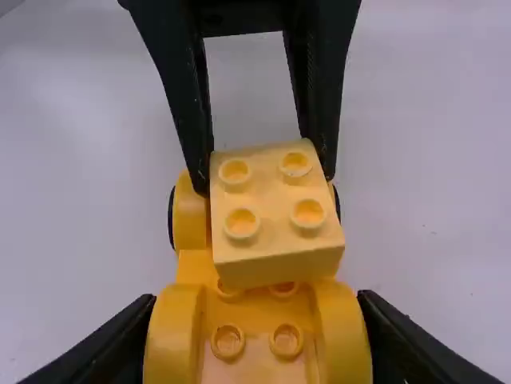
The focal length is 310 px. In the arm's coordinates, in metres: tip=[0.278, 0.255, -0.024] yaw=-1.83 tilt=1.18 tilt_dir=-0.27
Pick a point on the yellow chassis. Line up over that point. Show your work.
Yellow chassis: at (257, 324)
Spot straight below the gripper: (258, 310)
Error right in the picture ≈ 0.000 m
Error up in the picture ≈ -0.005 m
Picture right, in the arm's axes = (cos(yaw), sin(yaw)) = (cos(-1.83), sin(-1.83)) = (-0.256, -0.967)
Picture up, in the arm's axes = (-sin(yaw), cos(yaw)) = (0.967, -0.256)
Move = error right × picture right + error up × picture up = 0.000 × (-0.256, -0.967) + (-0.005) × (0.967, -0.256) = (-0.005, 0.001) m
New position = tip + move = (0.278, 0.255) + (-0.005, 0.001) = (0.273, 0.256) m
Distance to move = √((-0.005)² + 0.001²) = 0.005 m
Lined up before moving (within 0.02 m)? 0.005 < 0.02, so yes
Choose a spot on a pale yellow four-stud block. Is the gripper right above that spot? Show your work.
Pale yellow four-stud block: at (267, 191)
Spot straight below the gripper: (258, 310)
Error right in the picture ≈ 0.003 m
Error up in the picture ≈ 0.021 m
Picture right, in the arm's axes = (cos(yaw), sin(yaw)) = (cos(-1.83), sin(-1.83)) = (-0.256, -0.967)
Picture up, in the arm's axes = (-sin(yaw), cos(yaw)) = (0.967, -0.256)
Move = error right × picture right + error up × picture up = 0.003 × (-0.256, -0.967) + 0.021 × (0.967, -0.256) = (0.020, -0.008) m
New position = tip + move = (0.278, 0.255) + (0.020, -0.008) = (0.298, 0.247) m
Distance to move = √(0.020² + (-0.008)²) = 0.022 m
Lined up (within 0.02 m)? 0.022 ≥ 0.02, so no
